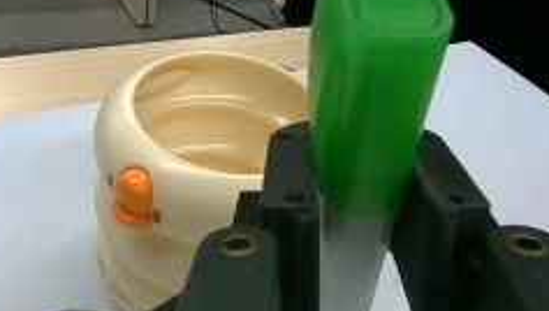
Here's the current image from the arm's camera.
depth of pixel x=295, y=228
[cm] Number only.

7.8

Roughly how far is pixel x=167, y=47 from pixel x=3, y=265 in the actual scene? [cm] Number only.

27.2

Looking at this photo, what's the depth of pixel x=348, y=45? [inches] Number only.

2.8

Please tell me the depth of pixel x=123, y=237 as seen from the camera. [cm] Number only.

20.2

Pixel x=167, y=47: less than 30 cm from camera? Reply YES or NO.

NO

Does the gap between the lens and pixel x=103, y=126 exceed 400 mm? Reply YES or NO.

NO

